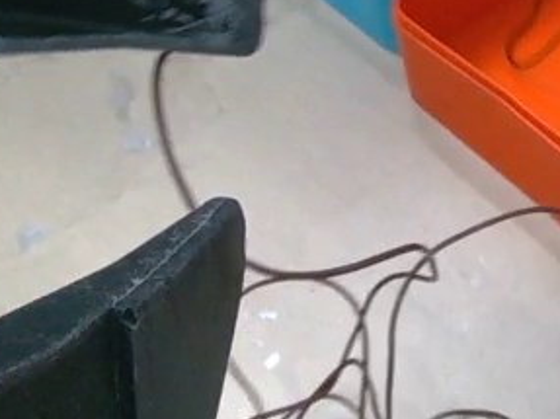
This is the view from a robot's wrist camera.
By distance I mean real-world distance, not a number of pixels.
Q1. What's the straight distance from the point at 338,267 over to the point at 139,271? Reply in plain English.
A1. Measured point to point, the point at 338,267 and the point at 139,271 are 27.6 cm apart.

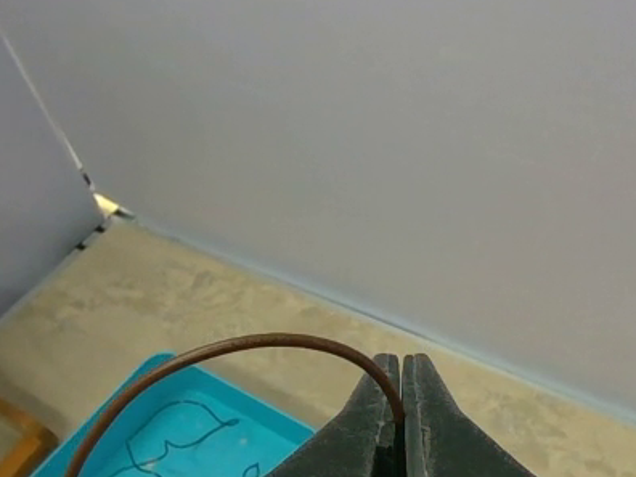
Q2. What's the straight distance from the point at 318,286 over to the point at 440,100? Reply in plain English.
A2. Measured point to point, the point at 318,286 and the point at 440,100 are 29.3 cm apart.

